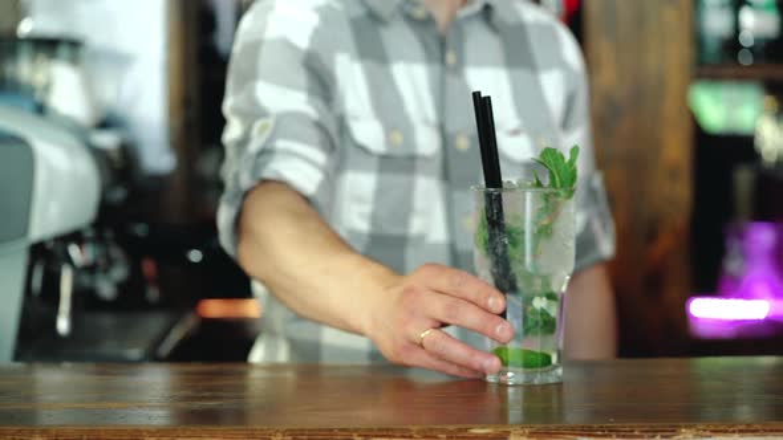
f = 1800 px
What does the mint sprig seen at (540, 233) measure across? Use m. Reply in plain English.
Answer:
The mint sprig seen at (540, 233) measures 0.054 meters across.
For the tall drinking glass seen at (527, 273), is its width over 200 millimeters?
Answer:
No.
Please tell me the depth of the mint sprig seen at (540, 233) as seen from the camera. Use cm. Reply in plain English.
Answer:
Along the camera's viewing axis, the mint sprig seen at (540, 233) is 134.2 centimeters out.
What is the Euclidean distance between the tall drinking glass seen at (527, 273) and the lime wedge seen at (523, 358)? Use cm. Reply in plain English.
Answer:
The distance separating the tall drinking glass seen at (527, 273) and the lime wedge seen at (523, 358) is roughly 6.6 centimeters.
